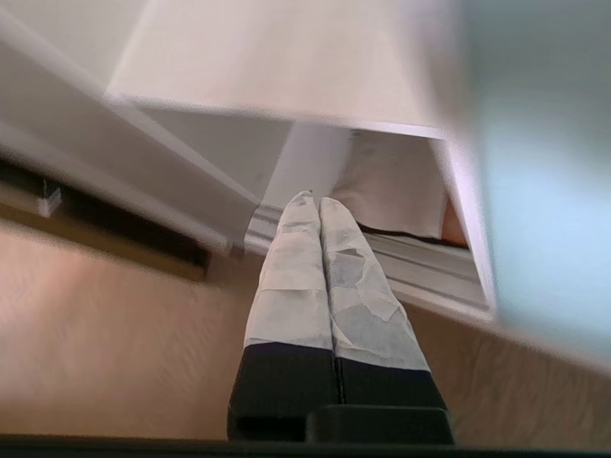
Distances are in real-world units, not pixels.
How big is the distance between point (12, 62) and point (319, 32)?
380 millimetres

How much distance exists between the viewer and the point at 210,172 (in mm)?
816

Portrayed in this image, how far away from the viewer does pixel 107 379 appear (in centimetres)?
109.8

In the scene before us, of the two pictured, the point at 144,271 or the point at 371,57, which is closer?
the point at 371,57

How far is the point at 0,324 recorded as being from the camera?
136.9 centimetres

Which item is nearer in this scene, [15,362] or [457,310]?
[457,310]

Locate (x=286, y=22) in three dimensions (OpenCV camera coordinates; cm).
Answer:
(-2.2, -22.8, 45.2)

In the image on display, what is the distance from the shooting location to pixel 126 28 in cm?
57.9

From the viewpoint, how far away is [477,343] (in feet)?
2.551

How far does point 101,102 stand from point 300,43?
33.2 centimetres

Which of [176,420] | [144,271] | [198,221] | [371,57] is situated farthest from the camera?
[144,271]

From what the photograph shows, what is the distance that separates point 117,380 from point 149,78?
879mm

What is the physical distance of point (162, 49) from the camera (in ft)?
1.766

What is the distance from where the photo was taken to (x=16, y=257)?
1.434 meters

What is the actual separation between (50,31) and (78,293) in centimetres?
95.7

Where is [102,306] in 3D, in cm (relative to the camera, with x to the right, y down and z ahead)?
(-60.9, 23.4, 118.4)

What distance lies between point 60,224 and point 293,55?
20.53 inches

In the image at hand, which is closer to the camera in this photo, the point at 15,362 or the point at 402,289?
the point at 402,289

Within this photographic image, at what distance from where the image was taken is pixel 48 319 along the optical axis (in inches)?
50.04

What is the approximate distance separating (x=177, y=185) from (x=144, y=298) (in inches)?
20.15

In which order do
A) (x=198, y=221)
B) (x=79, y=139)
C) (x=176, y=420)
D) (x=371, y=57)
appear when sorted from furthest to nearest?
(x=176, y=420)
(x=198, y=221)
(x=79, y=139)
(x=371, y=57)

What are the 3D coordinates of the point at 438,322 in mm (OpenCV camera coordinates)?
(257, 183, 815)

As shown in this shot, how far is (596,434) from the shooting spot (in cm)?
67.6
